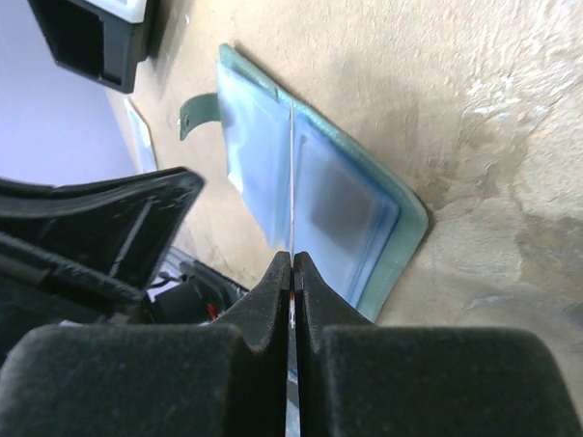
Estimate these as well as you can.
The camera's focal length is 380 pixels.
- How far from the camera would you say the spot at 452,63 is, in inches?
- approximately 4.5 inches
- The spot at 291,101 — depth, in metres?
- approximately 0.185 metres
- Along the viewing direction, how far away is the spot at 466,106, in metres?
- approximately 0.115 metres
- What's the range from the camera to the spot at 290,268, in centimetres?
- approximately 12.4 centimetres
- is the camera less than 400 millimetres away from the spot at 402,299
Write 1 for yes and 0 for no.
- 1
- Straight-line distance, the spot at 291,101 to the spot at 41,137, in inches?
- approximately 25.3 inches
